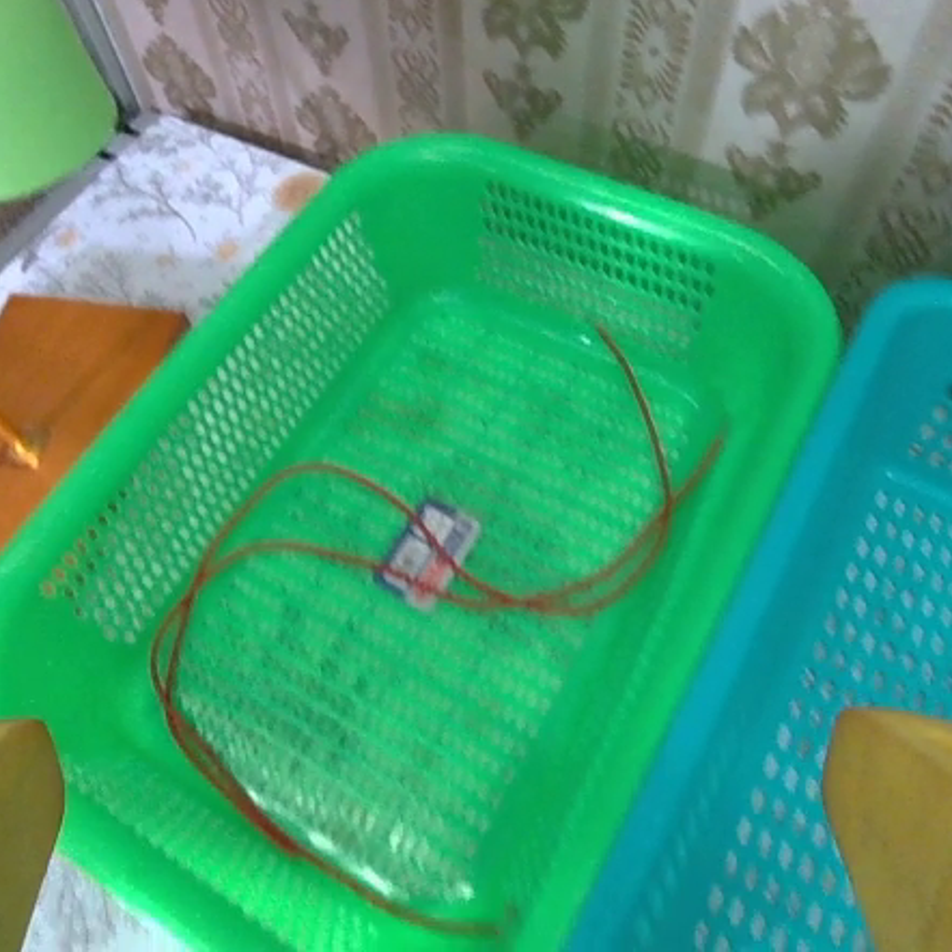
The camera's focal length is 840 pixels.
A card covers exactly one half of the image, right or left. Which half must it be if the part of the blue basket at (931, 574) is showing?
Left.
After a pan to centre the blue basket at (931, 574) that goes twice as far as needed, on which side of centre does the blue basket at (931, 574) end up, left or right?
Left.
